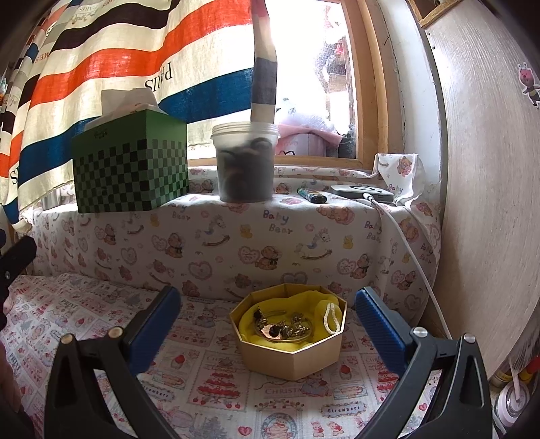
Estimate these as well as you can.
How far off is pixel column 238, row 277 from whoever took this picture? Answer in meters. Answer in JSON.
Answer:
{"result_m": 0.276}
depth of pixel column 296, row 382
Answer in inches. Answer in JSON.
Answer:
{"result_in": 5.9}
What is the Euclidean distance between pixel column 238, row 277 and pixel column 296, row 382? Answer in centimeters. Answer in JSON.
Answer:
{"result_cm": 16.1}
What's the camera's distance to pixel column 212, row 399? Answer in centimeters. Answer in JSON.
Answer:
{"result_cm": 13.1}
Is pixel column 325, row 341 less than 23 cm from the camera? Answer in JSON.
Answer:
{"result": true}
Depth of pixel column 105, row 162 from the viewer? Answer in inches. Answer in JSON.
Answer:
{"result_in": 8.2}
